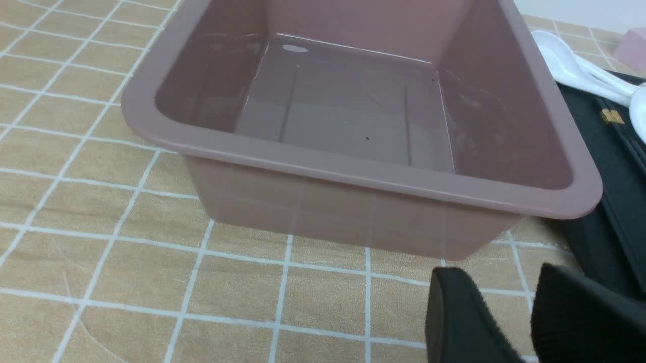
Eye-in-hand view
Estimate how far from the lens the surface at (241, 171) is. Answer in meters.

0.210

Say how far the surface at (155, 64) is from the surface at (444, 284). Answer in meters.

0.177

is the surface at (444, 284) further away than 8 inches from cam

no

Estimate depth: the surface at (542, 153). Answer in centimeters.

25.0

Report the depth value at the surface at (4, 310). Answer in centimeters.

21.2

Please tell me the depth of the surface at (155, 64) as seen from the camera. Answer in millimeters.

218

